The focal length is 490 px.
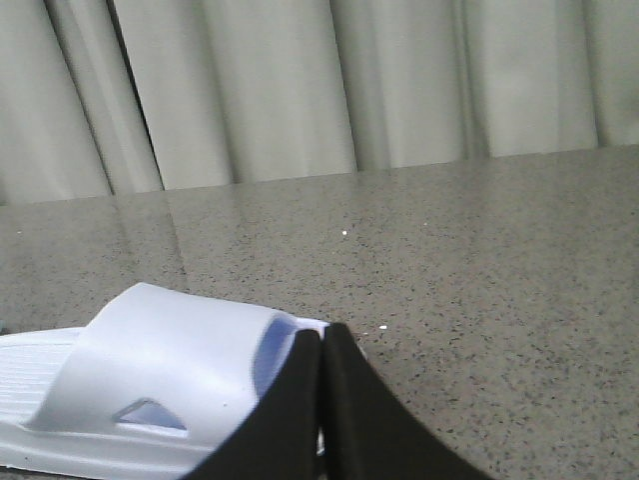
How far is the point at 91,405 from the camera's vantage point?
206mm

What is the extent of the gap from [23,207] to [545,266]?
665 millimetres

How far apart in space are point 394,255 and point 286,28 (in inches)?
13.46

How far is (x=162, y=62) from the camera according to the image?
598 millimetres

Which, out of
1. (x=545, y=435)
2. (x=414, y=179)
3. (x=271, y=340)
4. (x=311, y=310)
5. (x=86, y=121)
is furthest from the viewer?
(x=86, y=121)

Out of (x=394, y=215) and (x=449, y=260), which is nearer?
(x=449, y=260)

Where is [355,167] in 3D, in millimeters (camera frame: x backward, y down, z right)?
(-642, -82, 43)

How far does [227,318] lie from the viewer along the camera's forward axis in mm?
239

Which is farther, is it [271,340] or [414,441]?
[271,340]

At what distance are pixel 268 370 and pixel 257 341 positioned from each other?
0.046ft

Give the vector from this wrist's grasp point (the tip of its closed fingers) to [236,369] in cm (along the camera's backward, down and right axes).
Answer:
(-9.1, 2.7, -3.8)

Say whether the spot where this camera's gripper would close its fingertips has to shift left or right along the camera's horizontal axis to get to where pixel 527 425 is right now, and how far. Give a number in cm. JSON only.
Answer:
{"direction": "right", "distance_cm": 8.7}

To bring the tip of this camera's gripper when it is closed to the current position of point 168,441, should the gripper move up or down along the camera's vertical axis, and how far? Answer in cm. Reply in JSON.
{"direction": "down", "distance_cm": 5.7}

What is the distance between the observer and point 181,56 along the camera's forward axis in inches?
23.45

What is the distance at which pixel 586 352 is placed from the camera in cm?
25.1

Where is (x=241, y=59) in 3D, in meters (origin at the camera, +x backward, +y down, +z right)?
(-0.622, -0.216, -0.104)

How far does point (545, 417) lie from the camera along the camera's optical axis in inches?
8.47

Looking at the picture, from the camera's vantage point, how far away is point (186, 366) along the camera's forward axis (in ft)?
0.685

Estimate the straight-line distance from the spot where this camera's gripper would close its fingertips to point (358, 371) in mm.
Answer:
28

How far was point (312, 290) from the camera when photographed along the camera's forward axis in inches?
13.77

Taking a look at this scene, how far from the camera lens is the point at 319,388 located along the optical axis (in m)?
0.087

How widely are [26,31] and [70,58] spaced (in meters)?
0.056

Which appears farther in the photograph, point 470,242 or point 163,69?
point 163,69

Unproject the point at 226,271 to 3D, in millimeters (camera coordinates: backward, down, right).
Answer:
(-400, 34, -79)

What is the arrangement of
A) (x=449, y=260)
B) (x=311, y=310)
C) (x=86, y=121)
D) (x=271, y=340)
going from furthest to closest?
(x=86, y=121) → (x=449, y=260) → (x=311, y=310) → (x=271, y=340)

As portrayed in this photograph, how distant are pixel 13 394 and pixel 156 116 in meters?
0.463
